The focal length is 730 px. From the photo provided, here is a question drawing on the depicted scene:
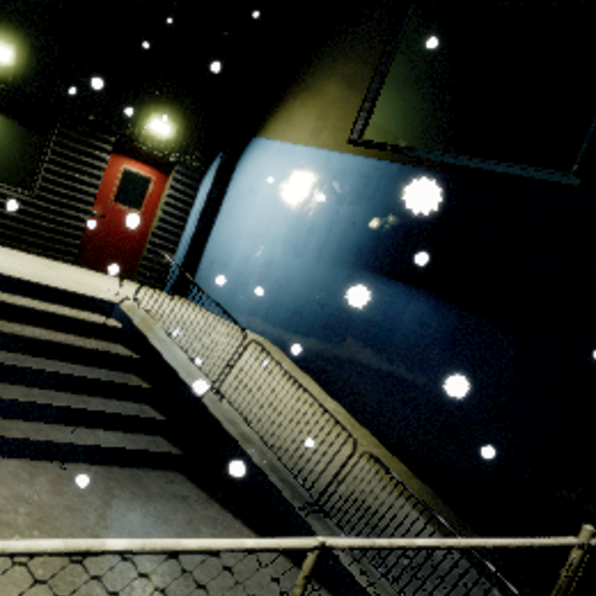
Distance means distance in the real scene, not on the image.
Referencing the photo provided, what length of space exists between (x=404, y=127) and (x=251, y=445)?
6.42 meters

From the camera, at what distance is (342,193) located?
1308 centimetres

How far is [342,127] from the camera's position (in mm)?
13388

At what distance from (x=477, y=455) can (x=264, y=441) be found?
3427mm

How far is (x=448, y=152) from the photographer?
1215 cm

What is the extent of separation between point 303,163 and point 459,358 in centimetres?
475

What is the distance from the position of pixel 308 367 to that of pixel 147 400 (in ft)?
12.1

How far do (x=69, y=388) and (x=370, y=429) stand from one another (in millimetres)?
4981

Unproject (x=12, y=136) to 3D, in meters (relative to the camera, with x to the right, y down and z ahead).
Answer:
(-4.78, -2.73, 11.65)

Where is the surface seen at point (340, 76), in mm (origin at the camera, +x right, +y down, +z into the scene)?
(645, -3959, 13672)

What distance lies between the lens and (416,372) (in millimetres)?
11524

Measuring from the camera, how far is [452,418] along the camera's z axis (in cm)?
1103

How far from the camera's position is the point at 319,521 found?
8074mm

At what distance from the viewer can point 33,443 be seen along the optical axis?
7.46 m

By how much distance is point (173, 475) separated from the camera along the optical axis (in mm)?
8918

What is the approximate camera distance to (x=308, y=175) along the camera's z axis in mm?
13661

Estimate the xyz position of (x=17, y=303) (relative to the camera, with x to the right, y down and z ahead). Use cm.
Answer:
(-365, 7, 901)
